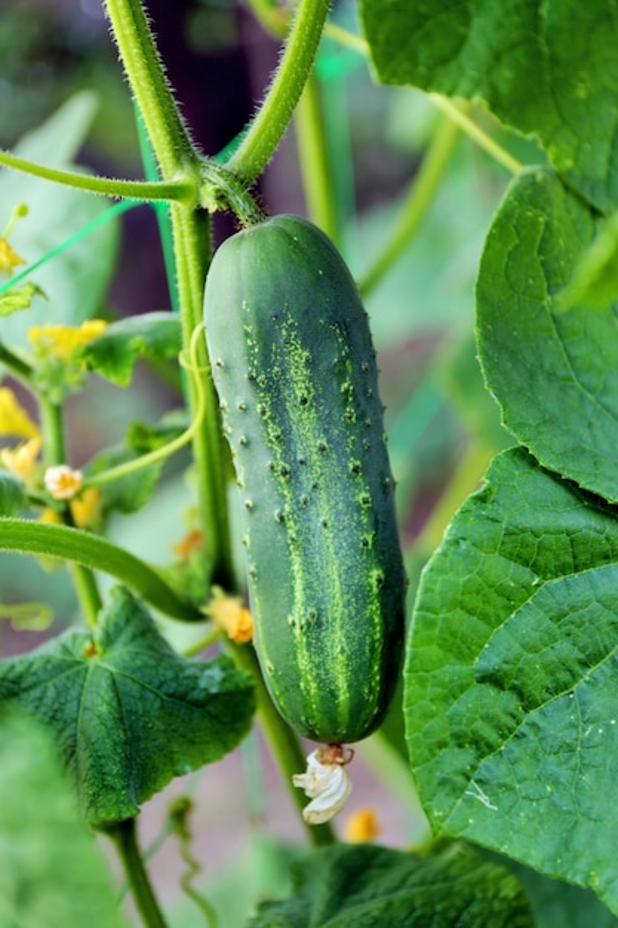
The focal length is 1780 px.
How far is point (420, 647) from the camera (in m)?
0.411
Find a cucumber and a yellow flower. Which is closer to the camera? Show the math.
Cucumber: at (307, 473), depth ≈ 41.8 cm
Yellow flower: at (64, 337), depth ≈ 47.4 cm
Depths: 41.8 < 47.4
Closer: cucumber
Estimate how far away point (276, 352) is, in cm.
41.8
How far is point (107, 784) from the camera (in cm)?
41.8
